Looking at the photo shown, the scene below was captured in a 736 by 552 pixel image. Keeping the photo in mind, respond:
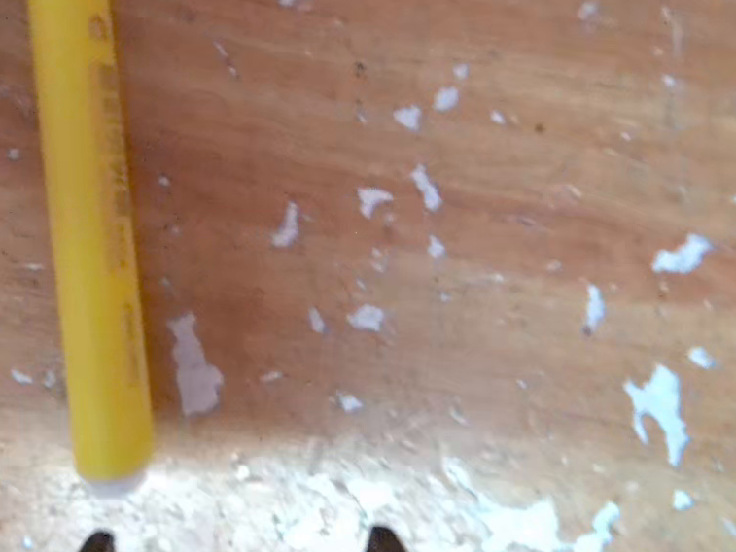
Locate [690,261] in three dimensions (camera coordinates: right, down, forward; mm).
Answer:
(63, -4, 152)

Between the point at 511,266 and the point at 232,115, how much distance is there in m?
0.064

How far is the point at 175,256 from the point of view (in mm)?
130

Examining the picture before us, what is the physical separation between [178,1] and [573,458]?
120 millimetres

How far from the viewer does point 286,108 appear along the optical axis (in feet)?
0.424

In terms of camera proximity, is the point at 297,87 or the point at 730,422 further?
the point at 730,422

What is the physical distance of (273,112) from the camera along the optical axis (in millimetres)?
129

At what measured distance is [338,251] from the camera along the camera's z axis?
0.136 metres

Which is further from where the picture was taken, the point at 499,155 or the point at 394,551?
the point at 499,155

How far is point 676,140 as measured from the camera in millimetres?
147

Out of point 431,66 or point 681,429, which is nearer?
point 431,66

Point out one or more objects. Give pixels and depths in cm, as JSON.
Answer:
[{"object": "slim yellow marker pen", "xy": [87, 198], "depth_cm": 11.2}]

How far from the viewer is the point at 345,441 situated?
0.143 metres

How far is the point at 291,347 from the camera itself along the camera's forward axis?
13.8 cm

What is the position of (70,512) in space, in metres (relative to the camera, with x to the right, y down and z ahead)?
(-0.063, 0.047, 0.134)

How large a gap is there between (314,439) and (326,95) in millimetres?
67

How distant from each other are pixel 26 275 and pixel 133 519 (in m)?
0.053

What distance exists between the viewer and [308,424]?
14.1 cm
